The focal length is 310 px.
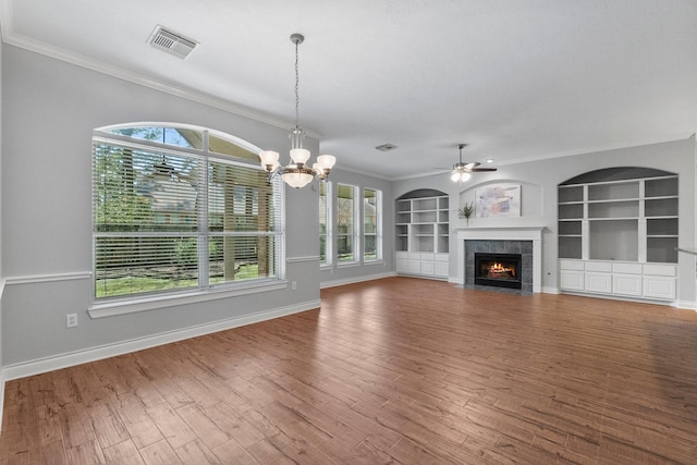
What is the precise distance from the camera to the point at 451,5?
2.34 meters

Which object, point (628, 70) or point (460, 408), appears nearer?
point (460, 408)

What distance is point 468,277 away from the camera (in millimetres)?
7914

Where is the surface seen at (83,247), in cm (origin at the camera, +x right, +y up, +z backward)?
(-268, -15, -315)

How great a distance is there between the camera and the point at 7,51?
2758 millimetres

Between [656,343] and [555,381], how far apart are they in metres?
2.06

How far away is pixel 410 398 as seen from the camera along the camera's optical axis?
246 cm

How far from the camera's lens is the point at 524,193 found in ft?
23.6

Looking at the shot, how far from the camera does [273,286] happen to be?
4.79 meters

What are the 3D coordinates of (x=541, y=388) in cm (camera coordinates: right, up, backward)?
(162, -131, -262)

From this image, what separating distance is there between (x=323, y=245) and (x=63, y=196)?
5365 mm

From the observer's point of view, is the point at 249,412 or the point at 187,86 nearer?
the point at 249,412

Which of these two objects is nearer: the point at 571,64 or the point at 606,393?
the point at 606,393

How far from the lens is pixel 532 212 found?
7082mm

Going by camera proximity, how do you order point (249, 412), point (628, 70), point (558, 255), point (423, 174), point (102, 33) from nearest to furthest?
point (249, 412)
point (102, 33)
point (628, 70)
point (558, 255)
point (423, 174)

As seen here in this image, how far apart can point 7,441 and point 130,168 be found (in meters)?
2.59

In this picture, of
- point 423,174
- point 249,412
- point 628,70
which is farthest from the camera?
point 423,174

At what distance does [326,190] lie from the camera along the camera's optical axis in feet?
25.9

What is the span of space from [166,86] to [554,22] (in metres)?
3.95

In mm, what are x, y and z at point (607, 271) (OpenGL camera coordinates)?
(5096, -772, -6152)

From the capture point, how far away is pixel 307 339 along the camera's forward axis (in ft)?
12.6

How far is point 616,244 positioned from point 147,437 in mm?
8118

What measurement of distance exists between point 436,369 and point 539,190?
5.74 metres
